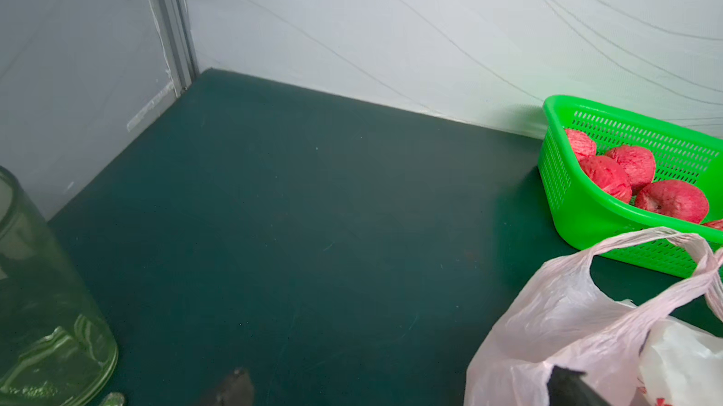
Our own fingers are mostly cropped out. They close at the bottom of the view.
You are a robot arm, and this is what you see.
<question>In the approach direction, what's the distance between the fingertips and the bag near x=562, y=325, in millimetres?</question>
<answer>Roughly 115 mm.</answer>
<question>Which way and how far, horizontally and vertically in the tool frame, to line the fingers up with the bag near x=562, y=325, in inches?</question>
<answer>5 in to the right; 4 in down.</answer>
